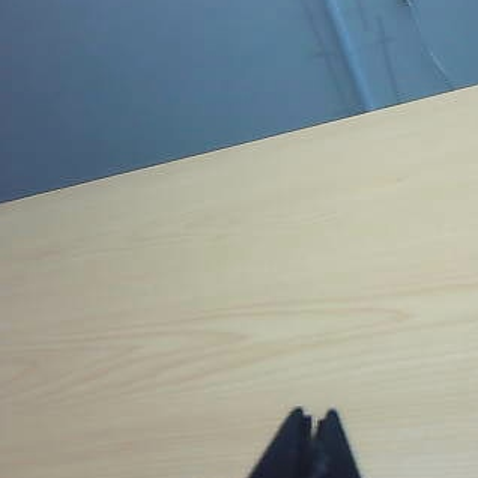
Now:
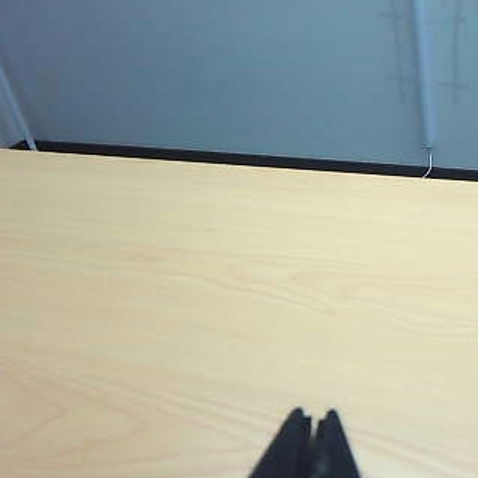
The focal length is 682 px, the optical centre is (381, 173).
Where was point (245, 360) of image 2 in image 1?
[137, 289]
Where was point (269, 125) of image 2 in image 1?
hidden
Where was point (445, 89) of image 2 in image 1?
hidden
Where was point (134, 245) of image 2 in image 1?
[43, 244]
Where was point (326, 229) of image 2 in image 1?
[223, 182]
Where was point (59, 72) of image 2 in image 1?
[24, 191]
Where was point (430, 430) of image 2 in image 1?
[304, 284]
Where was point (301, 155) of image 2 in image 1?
hidden
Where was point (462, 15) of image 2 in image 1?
[386, 35]
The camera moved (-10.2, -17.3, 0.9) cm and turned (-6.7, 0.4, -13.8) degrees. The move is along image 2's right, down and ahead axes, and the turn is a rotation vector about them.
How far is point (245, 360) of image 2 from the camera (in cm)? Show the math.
Same point in image 1: (137, 289)
Lens distortion: small
With the camera's turn undone = (137, 289) rotated by (6.7, -0.4, 13.8) degrees = (123, 148)
Parallax in y = 148 − 360 = -212 px
Pixels from centre = 148 − 173 = -25 px
Depth = (focal length × move down − pixels from centre × move ahead) / parallax = (682 × (-17.3) − (-25) × 0.9) / (-212) = (-11798.6 − (-22.5)) / (-212) = -11776.1 / (-212) = 55.5 cm
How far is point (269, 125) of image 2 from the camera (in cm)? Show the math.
Same point in image 1: hidden, so can't triangulate
Depth by eye ≈ 230.0 cm
